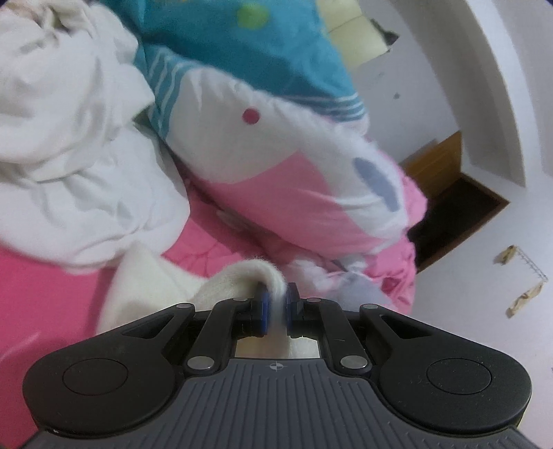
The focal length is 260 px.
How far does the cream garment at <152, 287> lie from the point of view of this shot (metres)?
Its depth is about 0.217 metres.
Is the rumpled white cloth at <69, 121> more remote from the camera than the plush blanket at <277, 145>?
no
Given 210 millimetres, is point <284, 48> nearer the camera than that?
no
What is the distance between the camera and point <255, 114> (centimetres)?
Depth: 29.4 centimetres.
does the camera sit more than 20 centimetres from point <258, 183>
yes
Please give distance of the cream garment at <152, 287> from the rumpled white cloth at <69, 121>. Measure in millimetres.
roughly 169 millimetres
